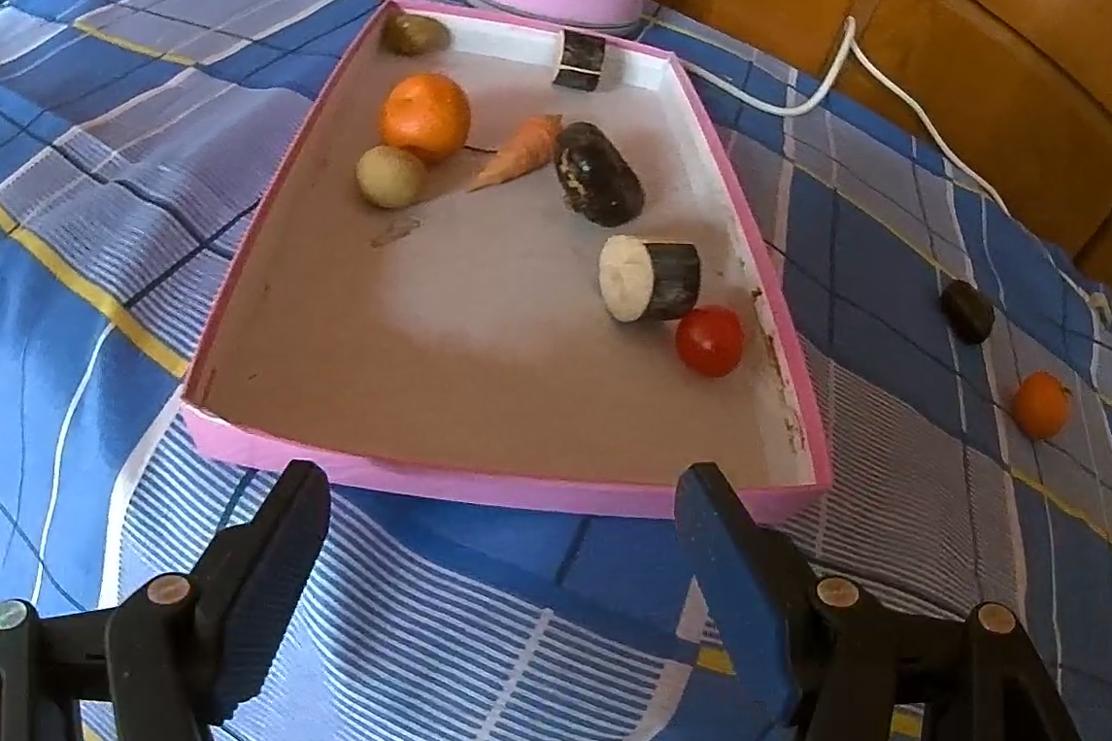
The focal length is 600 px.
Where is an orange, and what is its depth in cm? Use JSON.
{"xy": [426, 116], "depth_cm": 24.2}
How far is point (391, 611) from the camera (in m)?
0.146
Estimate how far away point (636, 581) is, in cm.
15.8
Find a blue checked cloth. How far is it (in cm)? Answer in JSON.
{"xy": [496, 699], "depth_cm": 13.3}
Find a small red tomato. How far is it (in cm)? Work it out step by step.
Pixel: (712, 330)
Endpoints: (709, 306), (709, 376)
Apparent size = 376 - 306 = 70 px
Actual size ≈ 2.5 cm
Distance from the camera = focal length * actual size / apparent size = 600 * 2.5 / 70 = 21.4 cm
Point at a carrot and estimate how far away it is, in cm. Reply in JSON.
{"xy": [529, 147], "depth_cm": 26.6}
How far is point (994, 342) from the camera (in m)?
0.294
